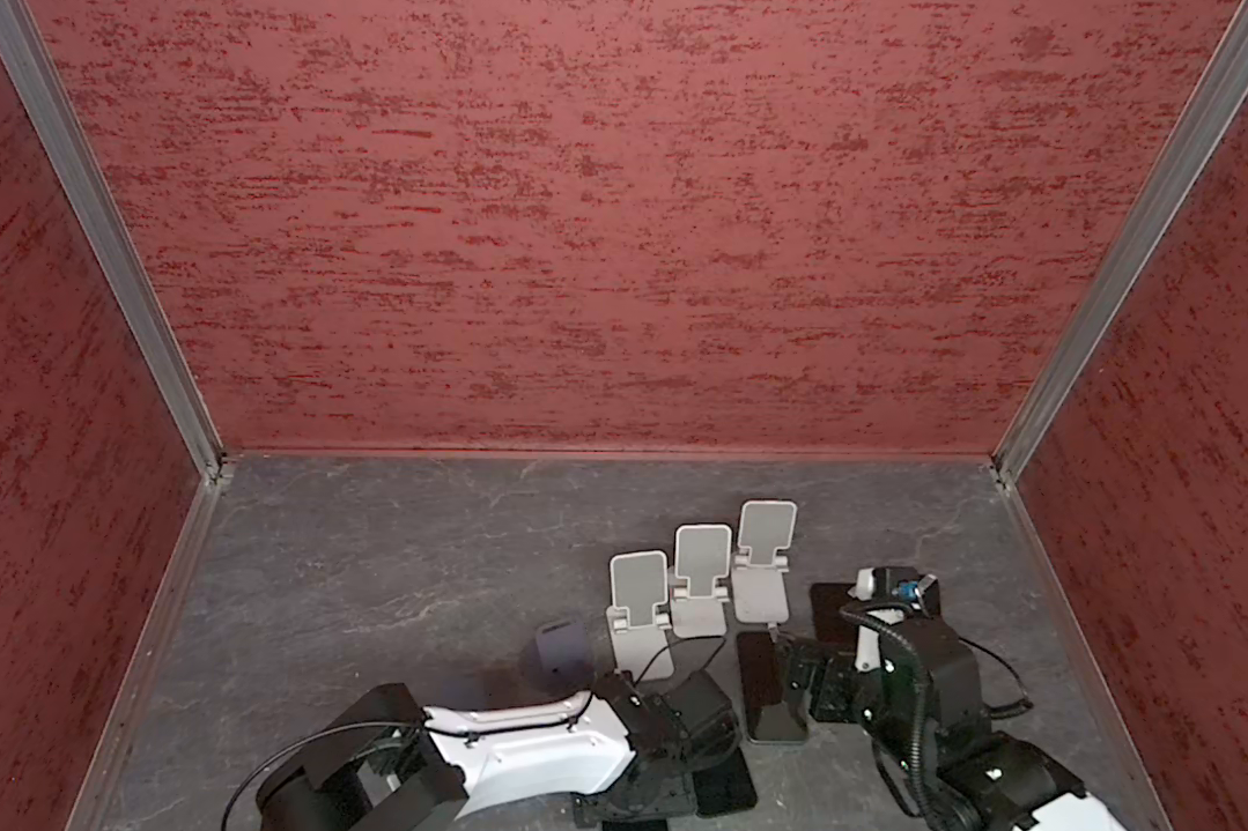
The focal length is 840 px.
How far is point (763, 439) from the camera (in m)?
1.250
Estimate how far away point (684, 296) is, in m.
1.046
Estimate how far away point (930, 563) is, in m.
1.122
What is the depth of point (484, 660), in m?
1.016
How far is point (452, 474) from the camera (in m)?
1.219
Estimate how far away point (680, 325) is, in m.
1.080
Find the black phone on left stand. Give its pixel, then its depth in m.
(753, 691), 0.980 m
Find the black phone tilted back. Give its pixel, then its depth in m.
(739, 789), 0.904 m
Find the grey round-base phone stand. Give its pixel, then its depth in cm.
(561, 648), 95.5 cm
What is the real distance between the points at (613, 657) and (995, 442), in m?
0.690
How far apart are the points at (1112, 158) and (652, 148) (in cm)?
50.8
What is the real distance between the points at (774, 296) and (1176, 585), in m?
0.565
